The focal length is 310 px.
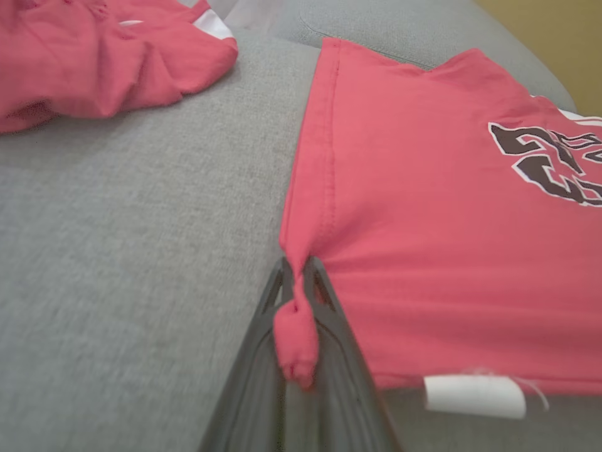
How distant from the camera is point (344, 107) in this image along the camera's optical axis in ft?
0.70

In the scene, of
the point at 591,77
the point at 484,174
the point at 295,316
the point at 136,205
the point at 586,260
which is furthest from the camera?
the point at 591,77

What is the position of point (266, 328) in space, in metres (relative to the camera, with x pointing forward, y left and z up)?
(0.072, 0.008, -0.024)

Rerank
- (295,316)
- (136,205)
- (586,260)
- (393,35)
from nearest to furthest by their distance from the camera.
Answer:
(295,316) → (136,205) → (586,260) → (393,35)

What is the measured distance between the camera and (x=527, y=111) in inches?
10.05

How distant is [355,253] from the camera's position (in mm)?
130

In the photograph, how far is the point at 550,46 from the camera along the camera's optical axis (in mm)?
696

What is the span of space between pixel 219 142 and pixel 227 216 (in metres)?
0.05

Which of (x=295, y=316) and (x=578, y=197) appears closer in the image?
(x=295, y=316)

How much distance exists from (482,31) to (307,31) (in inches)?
13.83

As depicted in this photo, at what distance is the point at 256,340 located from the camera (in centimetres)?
6.9

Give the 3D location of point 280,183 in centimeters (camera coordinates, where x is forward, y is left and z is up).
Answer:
(15.2, 1.0, 2.1)

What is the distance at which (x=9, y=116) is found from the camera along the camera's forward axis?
0.427ft

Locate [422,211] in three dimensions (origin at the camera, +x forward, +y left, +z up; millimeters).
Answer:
(157, -61, 7)

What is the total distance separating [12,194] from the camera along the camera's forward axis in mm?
119

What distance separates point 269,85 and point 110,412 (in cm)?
20.2

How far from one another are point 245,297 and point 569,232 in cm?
17.8

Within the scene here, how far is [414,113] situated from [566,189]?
0.358 ft

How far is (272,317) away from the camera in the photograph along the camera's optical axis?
76mm

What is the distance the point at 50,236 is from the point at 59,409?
0.205 ft

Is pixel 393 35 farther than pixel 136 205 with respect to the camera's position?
Yes

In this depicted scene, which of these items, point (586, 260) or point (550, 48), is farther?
point (550, 48)

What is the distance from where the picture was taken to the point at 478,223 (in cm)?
15.8
